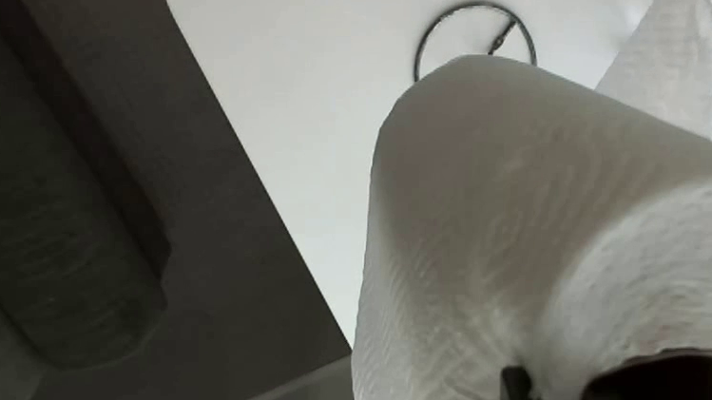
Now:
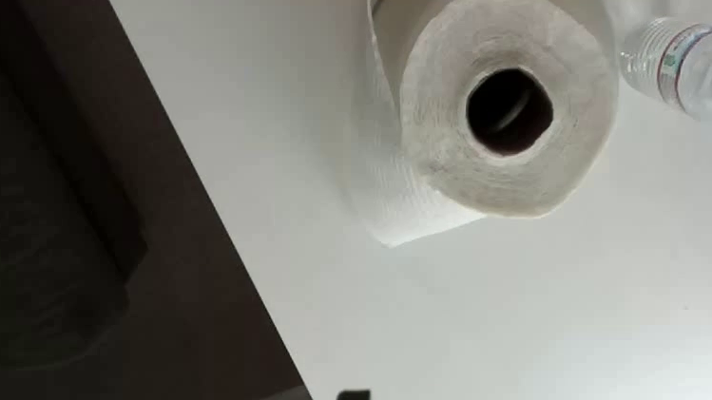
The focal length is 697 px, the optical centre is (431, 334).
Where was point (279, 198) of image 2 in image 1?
[334, 201]
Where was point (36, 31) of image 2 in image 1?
[54, 50]
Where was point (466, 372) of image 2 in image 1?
hidden
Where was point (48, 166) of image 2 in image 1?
[89, 180]
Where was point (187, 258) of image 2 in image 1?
[207, 256]
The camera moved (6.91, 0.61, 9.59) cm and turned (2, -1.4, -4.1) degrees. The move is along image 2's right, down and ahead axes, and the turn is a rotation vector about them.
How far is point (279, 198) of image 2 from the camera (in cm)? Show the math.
In image 1: (334, 201)
Lens distortion: small
Without the rotation = (334, 201) rotated by (-2, 1.4, 4.1) degrees = (361, 220)
Parallax in x = 361 − 279 = 82 px
Pixels from centre = 361 − 431 = -70 px
Depth = (focal length × move right − pixels from centre × move ahead) ÷ parallax = (697 × 6.91 − (-70) × 9.59) ÷ 82 = (4816.27 − (-671.3)) ÷ 82 = 5487.57 ÷ 82 = 66.9 cm
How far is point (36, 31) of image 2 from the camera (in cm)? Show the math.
In image 1: (54, 50)
Lens distortion: small
Without the rotation = (54, 50) rotated by (-2, 1.4, 4.1) degrees = (101, 56)
Parallax in x = 101 − 36 = 65 px
Pixels from centre = 101 − 431 = -330 px
Depth = (focal length × move right − pixels from centre × move ahead) ÷ parallax = (697 × 6.91 − (-330) × 9.59) ÷ 65 = (4816.27 − (-3164.7)) ÷ 65 = 7980.97 ÷ 65 = 122.8 cm
